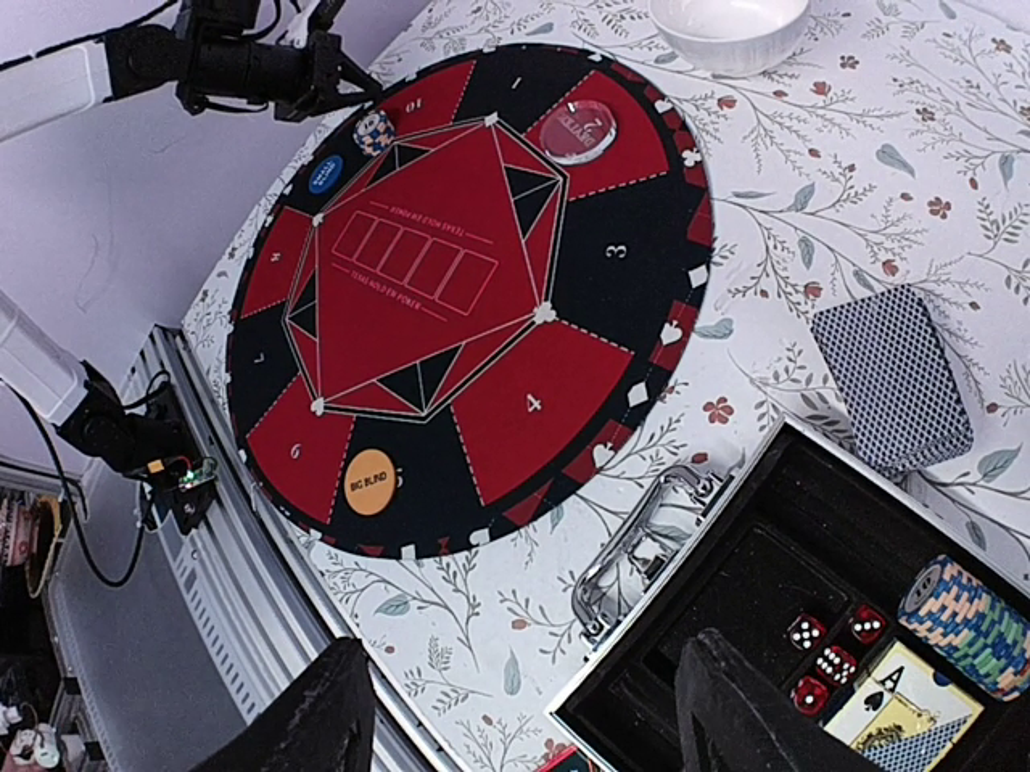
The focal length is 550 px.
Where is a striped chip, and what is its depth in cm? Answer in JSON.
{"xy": [374, 132], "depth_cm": 49.0}
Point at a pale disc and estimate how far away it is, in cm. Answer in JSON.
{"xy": [576, 129], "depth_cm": 39.0}
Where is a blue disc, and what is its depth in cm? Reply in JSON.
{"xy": [327, 174], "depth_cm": 52.8}
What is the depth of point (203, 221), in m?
0.606
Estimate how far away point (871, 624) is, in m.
0.211
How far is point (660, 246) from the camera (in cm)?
33.9
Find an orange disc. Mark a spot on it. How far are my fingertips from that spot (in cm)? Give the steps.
Where the fingertips would meet: pixel (524, 663), depth ~ 9.3 cm
Orange disc: pixel (369, 481), depth ~ 39.0 cm
Forward = object depth - fingertip depth = 39.0 - 9.3 = 29.7 cm
Right of the fingertips ~ -11.0 cm
Down from the fingertips ~ 2.0 cm
Distance = sqrt(forward**2 + right**2 + down**2) = sqrt(29.7**2 + (-11.0)**2 + 2.0**2) = 31.7 cm
